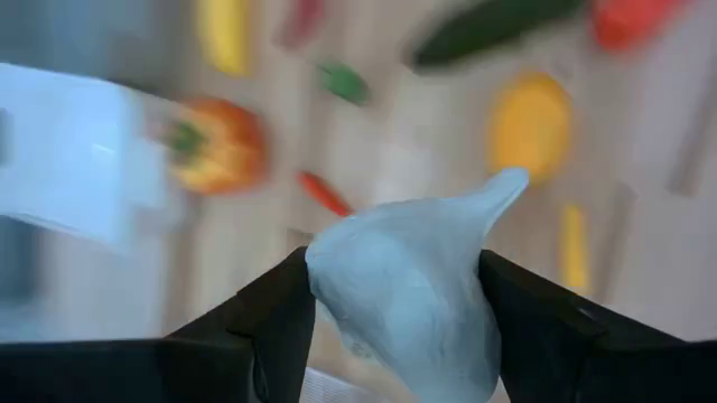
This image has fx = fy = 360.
**Question:** Measured from the camera, what are the coordinates of the yellow lemon along x right, y down, z forward? Please use inches.
**Answer:** (4.1, -1.9, 9.0)

